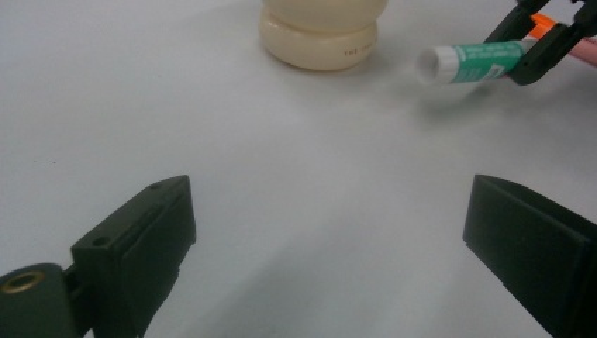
**Which sits further from the lens, the point at (351, 83) or the point at (268, 168)? Answer in a sentence.**
The point at (351, 83) is the more distant one.

**distance the point at (496, 323) and the point at (351, 83)
(Unit: millimetres) Tell me briefly.**
Close to 181 millimetres.

**What distance separates the point at (272, 85) from the camera? (Unit: millimetres) Tell me briefly.**
Depth: 234 millimetres.

**Estimate, in the real 3D scene, the distance from the point at (14, 48) to the point at (268, 168). (Unit: millimetres) Answer in a sentence.**
That's roughly 229 millimetres.

**I want to know how far the point at (14, 48) is from the camera. (Unit: millimetres) Tell me briefly.**
About 236 millimetres from the camera.

**What is the true 3D distance from the point at (272, 85) to the point at (544, 149)? (Unit: millimetres) Tell me briefly.**
roughly 201 millimetres

**For this image, determine the depth of the point at (544, 149). (Unit: millimetres) Tell me briefly.**
About 214 millimetres from the camera.

**What depth does the camera see the point at (309, 296) at? (Unit: millimetres) Answer in a sentence.**
I'd estimate 136 millimetres.

